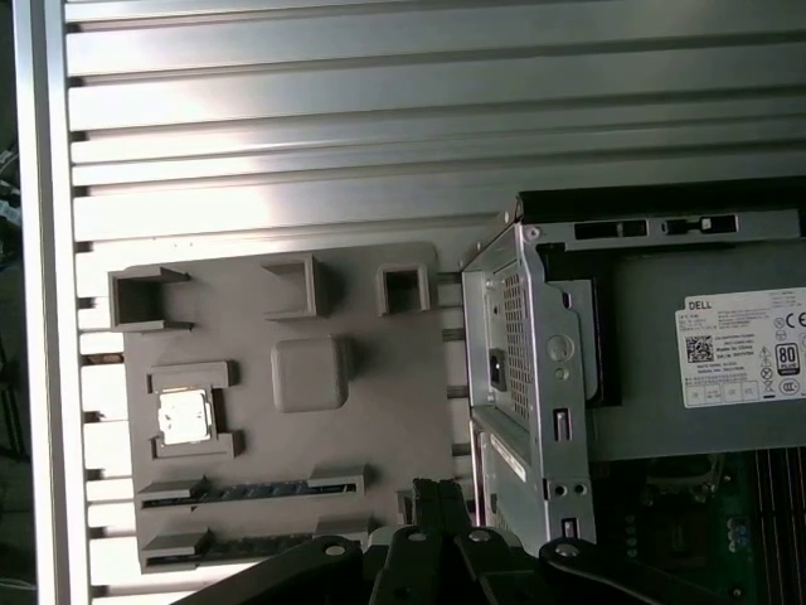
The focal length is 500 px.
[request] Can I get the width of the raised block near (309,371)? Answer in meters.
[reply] about 0.031 meters
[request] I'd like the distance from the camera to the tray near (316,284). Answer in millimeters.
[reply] about 311 millimeters
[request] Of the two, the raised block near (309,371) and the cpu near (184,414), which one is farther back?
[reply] the cpu
